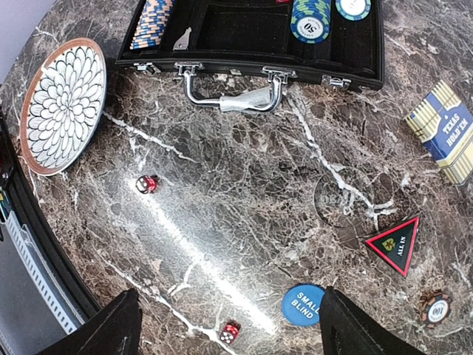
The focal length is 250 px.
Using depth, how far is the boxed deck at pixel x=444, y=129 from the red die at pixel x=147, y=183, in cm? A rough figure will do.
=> 32cm
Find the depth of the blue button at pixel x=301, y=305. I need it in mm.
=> 227mm
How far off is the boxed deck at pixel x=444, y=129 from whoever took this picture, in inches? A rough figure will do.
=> 7in
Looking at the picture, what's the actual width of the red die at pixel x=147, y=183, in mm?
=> 26mm
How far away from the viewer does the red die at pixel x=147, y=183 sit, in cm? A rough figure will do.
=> 27cm
